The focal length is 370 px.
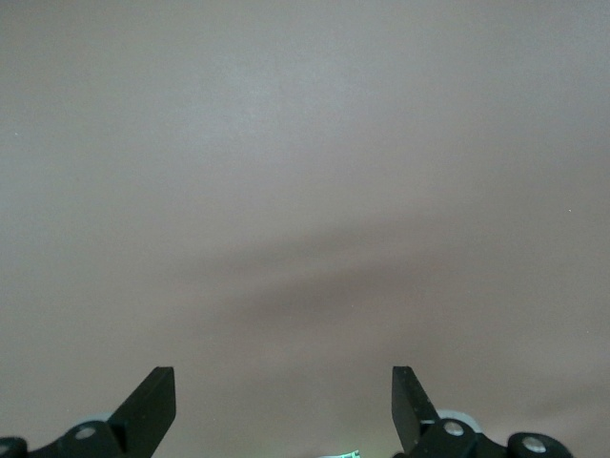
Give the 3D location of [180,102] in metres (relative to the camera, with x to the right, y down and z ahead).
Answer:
(-0.182, -0.187, 0.525)

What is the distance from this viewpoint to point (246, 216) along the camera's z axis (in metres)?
0.563

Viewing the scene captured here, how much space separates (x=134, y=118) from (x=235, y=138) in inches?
5.75

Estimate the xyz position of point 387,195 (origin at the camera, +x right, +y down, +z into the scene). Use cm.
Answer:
(12.2, -5.8, 56.8)

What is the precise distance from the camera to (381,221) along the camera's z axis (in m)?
0.576

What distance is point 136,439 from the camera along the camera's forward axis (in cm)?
11.9

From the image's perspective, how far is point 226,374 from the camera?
0.613 meters

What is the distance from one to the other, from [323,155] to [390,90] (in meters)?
0.135

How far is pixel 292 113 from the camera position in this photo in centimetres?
53.6

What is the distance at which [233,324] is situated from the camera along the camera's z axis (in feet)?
1.956

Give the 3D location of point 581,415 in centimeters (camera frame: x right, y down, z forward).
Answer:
(49.7, 33.1, 66.6)

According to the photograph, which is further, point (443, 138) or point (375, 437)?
point (375, 437)

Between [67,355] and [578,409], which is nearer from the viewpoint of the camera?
[67,355]

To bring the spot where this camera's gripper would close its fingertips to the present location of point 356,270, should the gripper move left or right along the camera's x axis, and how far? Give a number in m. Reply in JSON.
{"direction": "right", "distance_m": 0.088}

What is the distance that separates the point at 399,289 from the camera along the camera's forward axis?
0.599 meters

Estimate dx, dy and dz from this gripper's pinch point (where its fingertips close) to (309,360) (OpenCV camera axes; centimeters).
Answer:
(1.3, 14.9, 45.1)

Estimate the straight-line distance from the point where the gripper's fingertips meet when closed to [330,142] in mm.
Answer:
433

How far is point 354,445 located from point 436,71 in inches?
24.91

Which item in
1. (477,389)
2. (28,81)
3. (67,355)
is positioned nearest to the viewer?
(28,81)

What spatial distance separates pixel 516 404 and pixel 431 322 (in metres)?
0.231

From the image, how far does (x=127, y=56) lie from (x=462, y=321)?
65.3cm

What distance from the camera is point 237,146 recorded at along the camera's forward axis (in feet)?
1.777

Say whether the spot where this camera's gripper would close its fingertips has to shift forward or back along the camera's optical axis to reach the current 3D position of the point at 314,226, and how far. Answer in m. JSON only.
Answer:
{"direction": "forward", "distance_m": 0.408}

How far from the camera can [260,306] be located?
0.593 meters

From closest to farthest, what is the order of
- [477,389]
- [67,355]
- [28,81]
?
[28,81], [67,355], [477,389]

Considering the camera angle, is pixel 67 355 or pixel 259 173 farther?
pixel 67 355

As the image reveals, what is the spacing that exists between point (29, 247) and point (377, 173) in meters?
0.541
